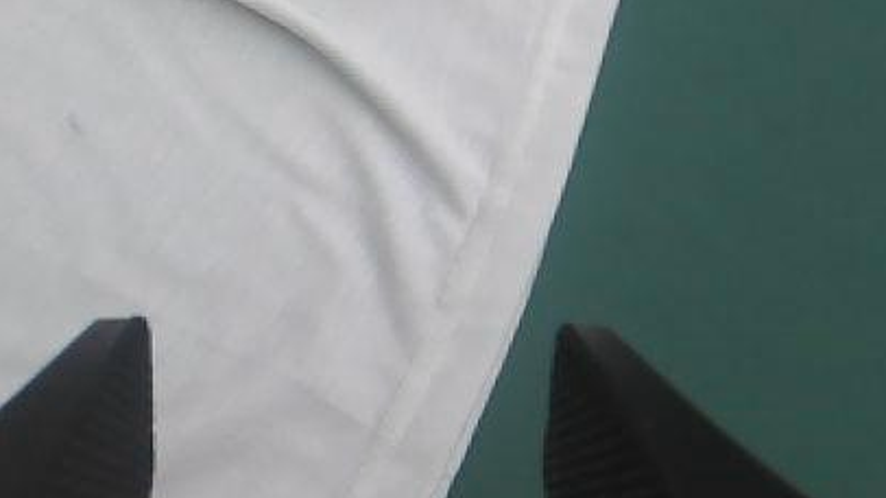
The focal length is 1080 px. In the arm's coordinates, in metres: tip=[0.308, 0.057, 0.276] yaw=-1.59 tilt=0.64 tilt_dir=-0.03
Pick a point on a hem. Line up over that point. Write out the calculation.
Hem: pixel (485, 256)
Spot straight below the gripper: (329, 412)
Offset right in the image ≈ 0.045 m
Offset up in the image ≈ 0.046 m
Image right, in the arm's axes = (cos(yaw), sin(yaw)) = (cos(-1.59), sin(-1.59)) = (-0.019, -1.000)
Image up, in the arm's axes = (-sin(yaw), cos(yaw)) = (1.000, -0.019)
Move = offset right × image right + offset up × image up = 0.045 × (-0.019, -1.000) + 0.046 × (1.000, -0.019) = (0.045, -0.046) m
Goal = tip + move = (0.308, 0.057) + (0.045, -0.046) = (0.353, 0.011) m
Distance to move = √(0.045² + (-0.046)²) = 0.064 m
Lined up to begin with (within 0.02 m)? 0.064 ≥ 0.02, so no
